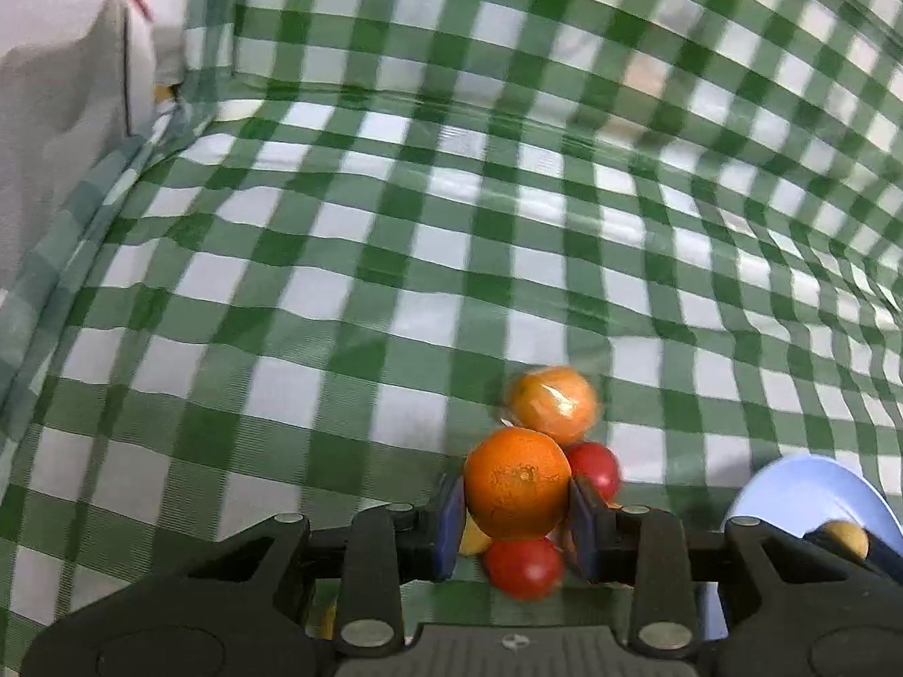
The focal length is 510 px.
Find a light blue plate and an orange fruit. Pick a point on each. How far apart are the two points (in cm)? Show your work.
Light blue plate: pixel (807, 491), depth ≈ 27.0 cm
Orange fruit: pixel (516, 473), depth ≈ 12.7 cm
Difference in the image plane ≈ 18.6 cm
Depth difference = 27.0 − 12.7 = 14.3 cm
Distance = √(difference in the image plane² + depth difference²) = √(18.6² + 14.3²) = 23.5 cm
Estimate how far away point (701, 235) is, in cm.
37.4
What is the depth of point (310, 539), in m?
0.088
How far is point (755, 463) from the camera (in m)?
0.281
